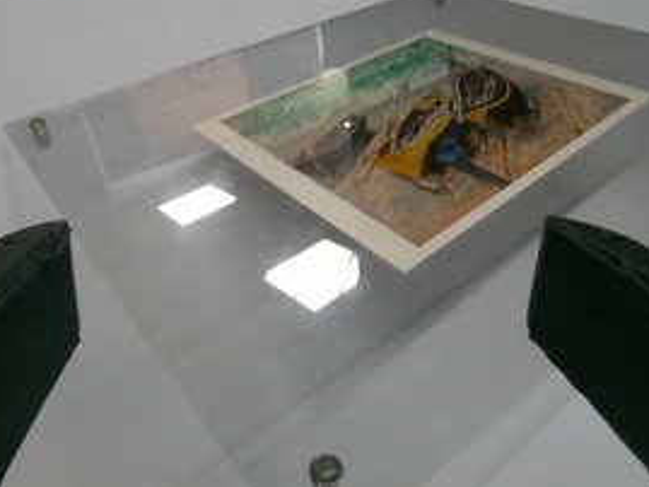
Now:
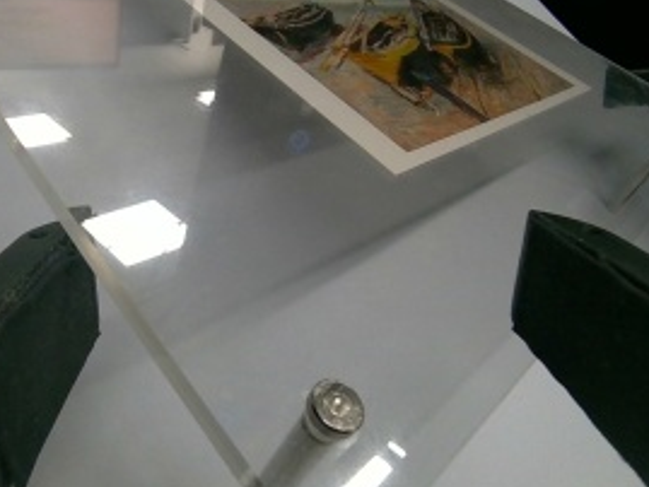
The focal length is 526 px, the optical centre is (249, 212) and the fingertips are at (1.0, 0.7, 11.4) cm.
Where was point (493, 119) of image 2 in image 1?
[517, 179]
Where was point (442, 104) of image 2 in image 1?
[463, 182]
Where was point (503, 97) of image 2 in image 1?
[533, 149]
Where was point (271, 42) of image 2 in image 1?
[309, 175]
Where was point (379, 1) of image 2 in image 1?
[415, 83]
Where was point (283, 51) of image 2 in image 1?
[318, 181]
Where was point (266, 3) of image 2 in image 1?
[307, 135]
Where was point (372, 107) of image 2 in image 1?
[392, 210]
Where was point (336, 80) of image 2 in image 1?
[362, 194]
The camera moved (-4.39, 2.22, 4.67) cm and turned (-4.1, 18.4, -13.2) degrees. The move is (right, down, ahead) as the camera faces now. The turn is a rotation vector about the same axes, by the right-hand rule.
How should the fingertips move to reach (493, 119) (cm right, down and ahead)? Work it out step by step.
In image 1: (517, 179)
Lens distortion: small
Corrected for the turn = (517, 179) rotated by (4.1, -18.4, 13.2) degrees = (335, 184)
Parallax in x = 335 - 493 = -158 px
Pixels from centre = 335 - 249 = 86 px
Depth = (focal length * move right - pixels from centre * move ahead) / parallax = (526 * (-4.39) - 86 * 4.67) / (-158) = (-2309.14 - 401.62) / (-158) = -2710.76 / (-158) = 17.2 cm
Right of the camera = (x - centre x) * depth / focal length = (493 - 249) * 17.2 / 526 = 8.0 cm
Down from the camera = (y - centre y) * depth / focal length = (119 - 212) * 17.2 / 526 = -3.0 cm
From the fingertips = (right, down, depth) - fingertips = (8.0, -3.0, 17.2) - (1.0, 0.7, 11.4) = (7.0, -3.7, 5.8) cm
Would closing now pinch that exact spot? no
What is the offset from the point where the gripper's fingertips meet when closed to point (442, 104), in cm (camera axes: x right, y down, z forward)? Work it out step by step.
In image 1: (463, 182)
Lens distortion: small
Corrected for the turn = (463, 182) rotated by (4.1, -18.4, 13.2) degrees = (290, 175)
Parallax in x = 290 - 442 = -152 px
Pixels from centre = 290 - 249 = 41 px
Depth = (focal length * move right - pixels from centre * move ahead) / parallax = (526 * (-4.39) - 41 * 4.67) / (-152) = (-2309.14 - 191.47) / (-152) = -2500.61 / (-152) = 16.5 cm
Right of the camera = (x - centre x) * depth / focal length = (442 - 249) * 16.5 / 526 = 6.1 cm
Down from the camera = (y - centre y) * depth / focal length = (104 - 212) * 16.5 / 526 = -3.4 cm
From the fingertips = (right, down, depth) - fingertips = (6.1, -3.4, 16.5) - (1.0, 0.7, 11.4) = (5.1, -4.1, 5.1) cm
Would closing now pinch that exact spot? no
